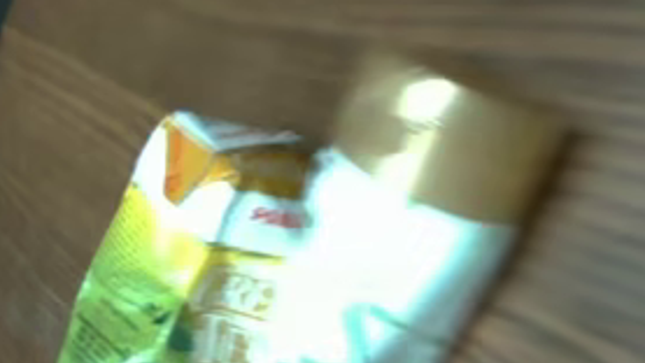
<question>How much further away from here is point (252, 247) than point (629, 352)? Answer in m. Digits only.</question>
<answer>0.034</answer>
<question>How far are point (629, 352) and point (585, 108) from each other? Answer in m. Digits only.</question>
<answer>0.061</answer>
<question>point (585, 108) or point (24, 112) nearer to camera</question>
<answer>point (585, 108)</answer>
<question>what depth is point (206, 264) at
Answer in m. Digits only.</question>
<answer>0.207</answer>
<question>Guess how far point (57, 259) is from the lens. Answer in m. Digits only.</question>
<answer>0.331</answer>
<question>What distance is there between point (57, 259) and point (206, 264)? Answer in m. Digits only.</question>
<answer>0.151</answer>
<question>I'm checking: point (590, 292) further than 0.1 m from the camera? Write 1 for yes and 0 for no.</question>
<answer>1</answer>
